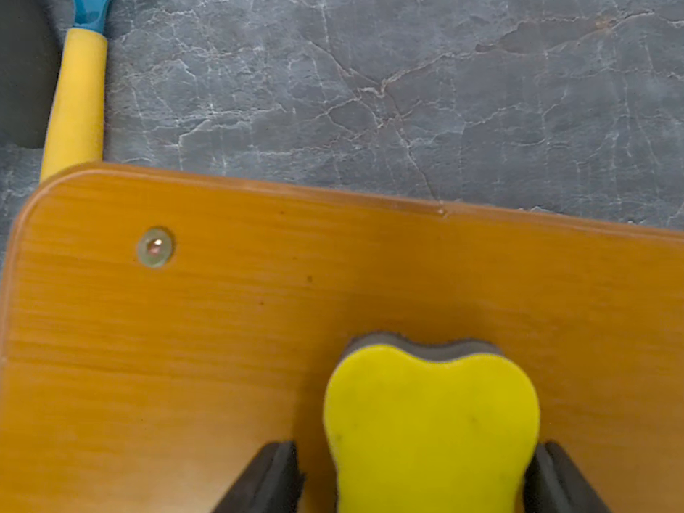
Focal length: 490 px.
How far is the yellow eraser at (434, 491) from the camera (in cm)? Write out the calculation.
Real size ≈ 3.0 cm
Edges: (338, 491), (517, 491)
Apparent size = 517 − 338 = 179 px
Depth = focal length × real size ÷ apparent size = 490 × 3.0 ÷ 179 = 8.2 cm
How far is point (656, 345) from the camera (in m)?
0.109
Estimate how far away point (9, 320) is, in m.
0.104
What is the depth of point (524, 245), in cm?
10.9
